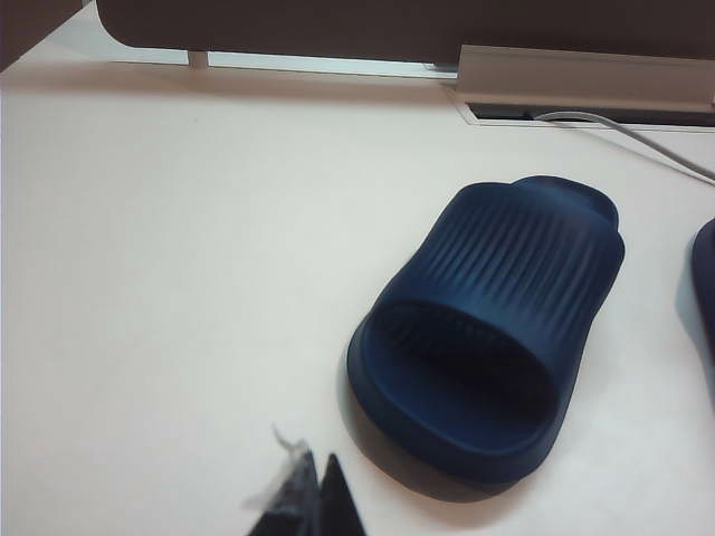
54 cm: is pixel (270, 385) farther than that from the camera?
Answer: no
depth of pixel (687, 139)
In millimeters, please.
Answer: 585 mm
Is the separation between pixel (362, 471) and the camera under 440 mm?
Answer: yes
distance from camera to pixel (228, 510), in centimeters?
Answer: 20.4 cm
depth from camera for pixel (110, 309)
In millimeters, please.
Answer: 286 mm
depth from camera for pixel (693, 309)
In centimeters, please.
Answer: 33.4 cm
